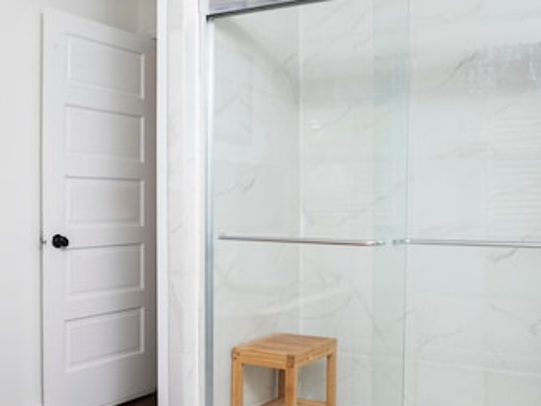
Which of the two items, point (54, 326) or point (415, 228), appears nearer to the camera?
point (415, 228)

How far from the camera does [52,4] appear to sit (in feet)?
11.0

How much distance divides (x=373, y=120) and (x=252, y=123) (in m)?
0.54

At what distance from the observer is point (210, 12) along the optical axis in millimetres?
2606

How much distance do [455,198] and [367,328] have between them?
0.57 m

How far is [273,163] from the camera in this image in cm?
270

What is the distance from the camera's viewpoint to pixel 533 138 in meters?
2.32

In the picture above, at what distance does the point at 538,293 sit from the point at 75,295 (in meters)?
2.18

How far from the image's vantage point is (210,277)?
2637 millimetres

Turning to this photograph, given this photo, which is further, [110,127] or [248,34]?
[110,127]

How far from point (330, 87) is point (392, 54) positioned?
300 millimetres

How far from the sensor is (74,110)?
11.0 feet

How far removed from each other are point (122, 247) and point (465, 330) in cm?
192

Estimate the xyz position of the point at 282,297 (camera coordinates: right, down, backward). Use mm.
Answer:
(47, 384, -2749)

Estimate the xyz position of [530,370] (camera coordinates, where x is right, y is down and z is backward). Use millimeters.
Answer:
(919, 592, -2406)

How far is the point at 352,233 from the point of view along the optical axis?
2.49m

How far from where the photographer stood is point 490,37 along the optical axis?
7.81ft

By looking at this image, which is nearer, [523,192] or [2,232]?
[523,192]

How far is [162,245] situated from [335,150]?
77cm

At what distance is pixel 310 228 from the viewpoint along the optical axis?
2.60 meters

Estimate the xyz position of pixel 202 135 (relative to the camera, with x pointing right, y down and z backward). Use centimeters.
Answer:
(-27, -27, -263)
